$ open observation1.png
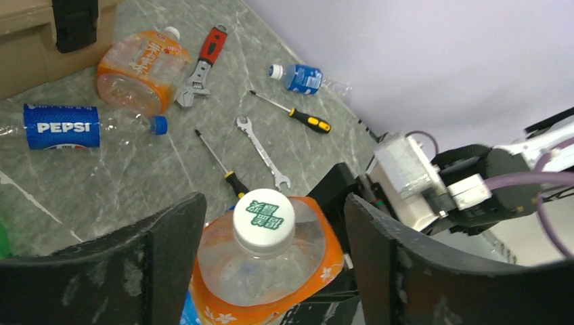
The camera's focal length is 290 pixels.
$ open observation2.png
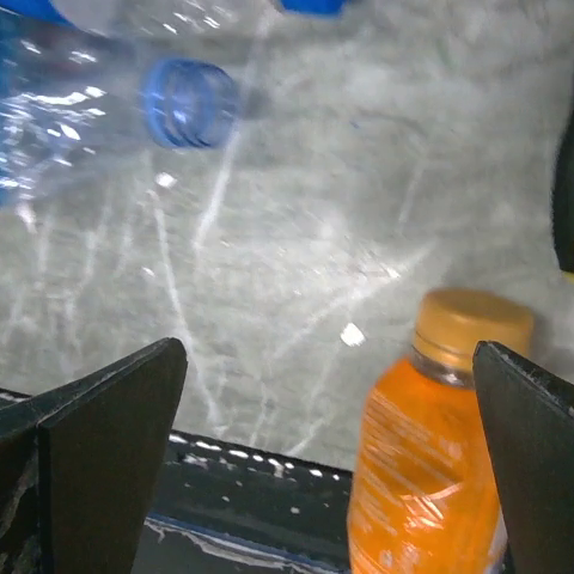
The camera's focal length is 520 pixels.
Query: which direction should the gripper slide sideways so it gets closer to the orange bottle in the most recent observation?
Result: right
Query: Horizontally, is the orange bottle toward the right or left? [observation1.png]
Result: left
